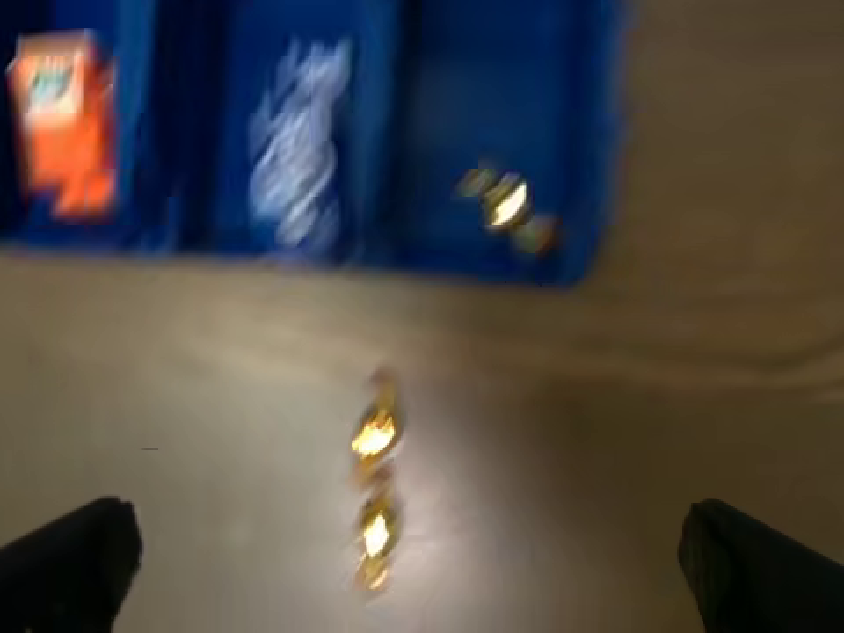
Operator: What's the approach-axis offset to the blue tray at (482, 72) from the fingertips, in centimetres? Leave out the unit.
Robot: 27
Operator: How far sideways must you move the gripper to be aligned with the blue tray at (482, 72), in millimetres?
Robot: right by 30
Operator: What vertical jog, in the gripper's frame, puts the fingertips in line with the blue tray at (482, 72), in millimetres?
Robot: up by 45
